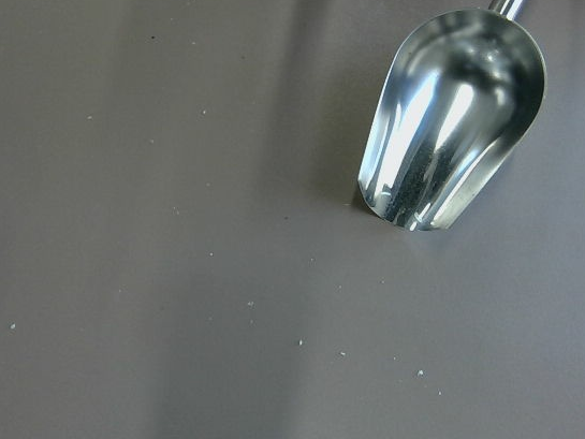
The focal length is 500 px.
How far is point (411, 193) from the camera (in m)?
0.33
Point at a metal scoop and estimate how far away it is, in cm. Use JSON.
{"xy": [466, 78], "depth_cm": 32.8}
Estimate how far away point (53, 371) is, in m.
0.33
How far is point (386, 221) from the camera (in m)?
0.34
